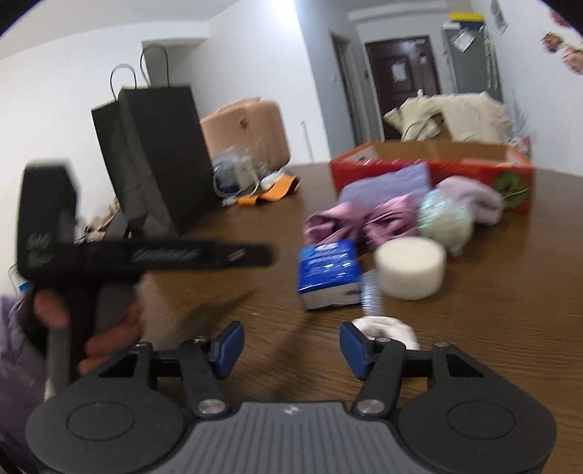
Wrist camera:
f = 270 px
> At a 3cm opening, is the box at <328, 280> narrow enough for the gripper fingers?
no
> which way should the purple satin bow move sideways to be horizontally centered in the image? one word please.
left
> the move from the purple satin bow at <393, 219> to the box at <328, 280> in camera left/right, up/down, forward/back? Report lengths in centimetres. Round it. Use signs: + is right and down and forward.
(-7, 6, -4)
